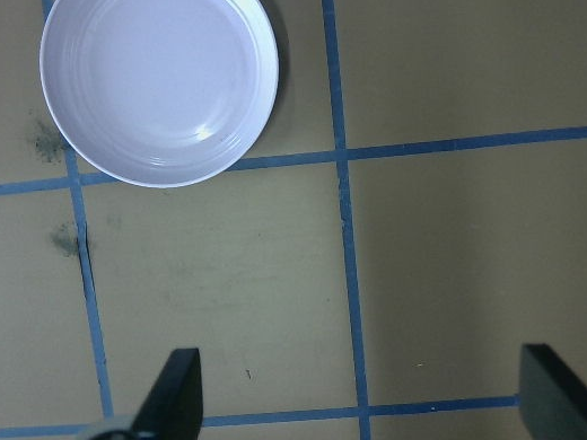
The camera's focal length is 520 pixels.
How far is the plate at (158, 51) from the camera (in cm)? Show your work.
True size ~ 19.8 cm
Edge pixels: (40, 64), (277, 64)
Size in the image = 277 - 40 = 237 px
Distance from the camera = focal length * true size / size in the image = 520 * 19.8 / 237 = 43.4 cm
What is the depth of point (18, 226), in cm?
47.8
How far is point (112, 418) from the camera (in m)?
0.496
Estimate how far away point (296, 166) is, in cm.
46.1
